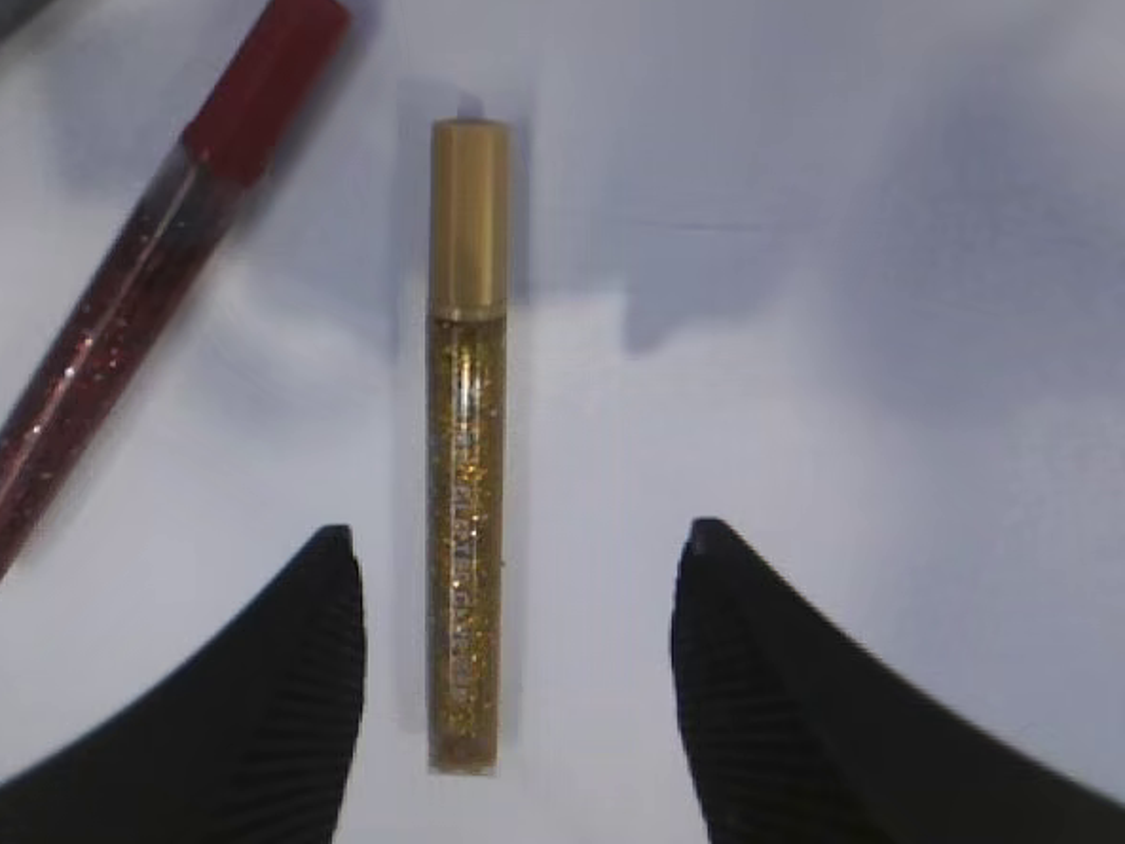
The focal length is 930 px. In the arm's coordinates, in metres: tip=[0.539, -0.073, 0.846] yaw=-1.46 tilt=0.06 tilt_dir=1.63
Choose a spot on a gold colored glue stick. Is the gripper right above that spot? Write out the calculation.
Gold colored glue stick: at (469, 247)
Spot straight below the gripper: (525, 368)
Gap right in the image ≈ -0.009 m
Gap up in the image ≈ 0.026 m
Image right, in the arm's axes = (cos(yaw), sin(yaw)) = (cos(-1.46), sin(-1.46)) = (0.111, -0.994)
Image up, in the arm's axes = (-sin(yaw), cos(yaw)) = (0.994, 0.111)
Move = gap right · image right + gap up · image up = -0.009 · (0.111, -0.994) + 0.026 · (0.994, 0.111) = (0.025, 0.012) m
New position = tip + move = (0.539, -0.073) + (0.025, 0.012) = (0.564, -0.061) m
Distance to move = √(0.025² + 0.012²) = 0.028 m
Lined up (within 0.02 m)? 0.028 ≥ 0.02, so no
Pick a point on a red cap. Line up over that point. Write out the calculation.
Red cap: at (293, 42)
Spot straight below the gripper: (525, 368)
Gap right in the image ≈ -0.037 m
Gap up in the image ≈ 0.057 m
Image right, in the arm's axes = (cos(yaw), sin(yaw)) = (cos(-1.46), sin(-1.46)) = (0.111, -0.994)
Image up, in the arm's axes = (-sin(yaw), cos(yaw)) = (0.994, 0.111)
Move = gap right · image right + gap up · image up = -0.037 · (0.111, -0.994) + 0.057 · (0.994, 0.111) = (0.053, 0.043) m
New position = tip + move = (0.539, -0.073) + (0.053, 0.043) = (0.592, -0.030) m
Distance to move = √(0.053² + 0.043²) = 0.068 m
Lined up to begin with (within 0.02 m)? 0.068 ≥ 0.02, so no
